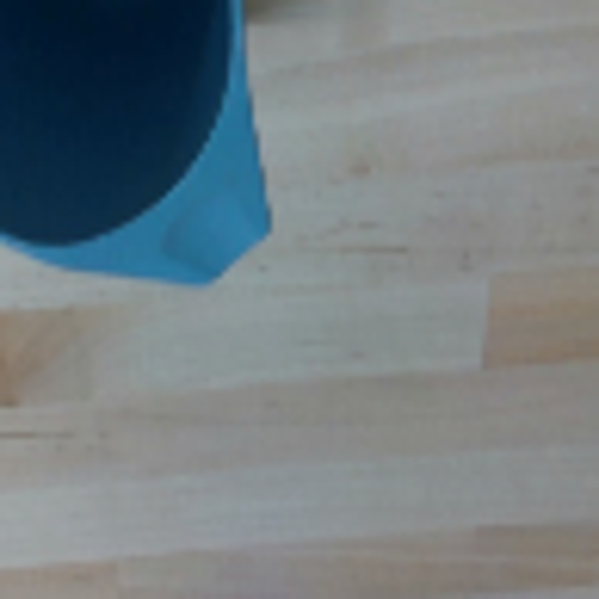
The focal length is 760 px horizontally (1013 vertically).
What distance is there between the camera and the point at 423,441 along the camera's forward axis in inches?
13.43

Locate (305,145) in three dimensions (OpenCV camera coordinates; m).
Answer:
(0.002, -0.042, 0.280)

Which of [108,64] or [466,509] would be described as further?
[466,509]

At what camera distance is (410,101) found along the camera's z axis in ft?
0.905

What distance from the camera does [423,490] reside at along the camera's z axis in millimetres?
354

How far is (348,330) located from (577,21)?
120 mm

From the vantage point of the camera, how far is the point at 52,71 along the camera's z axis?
22.3 cm

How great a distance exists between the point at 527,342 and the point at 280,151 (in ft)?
0.403

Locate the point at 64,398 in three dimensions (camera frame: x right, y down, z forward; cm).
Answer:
(-9.9, 3.1, 32.0)

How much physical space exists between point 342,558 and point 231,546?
0.177ft

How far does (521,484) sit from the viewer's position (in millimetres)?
355

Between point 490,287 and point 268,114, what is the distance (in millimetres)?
106

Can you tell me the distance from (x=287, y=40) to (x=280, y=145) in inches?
1.14

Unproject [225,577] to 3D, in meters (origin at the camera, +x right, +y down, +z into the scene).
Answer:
(-0.036, 0.101, 0.371)

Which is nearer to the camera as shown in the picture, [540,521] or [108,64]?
[108,64]

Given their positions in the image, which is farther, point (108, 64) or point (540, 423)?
point (540, 423)

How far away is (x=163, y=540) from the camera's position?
358mm

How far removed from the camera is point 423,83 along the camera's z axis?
0.897 feet

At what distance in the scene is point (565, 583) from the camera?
38.5 centimetres

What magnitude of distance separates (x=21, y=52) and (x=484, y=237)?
0.176 m

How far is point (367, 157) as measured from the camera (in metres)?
0.284
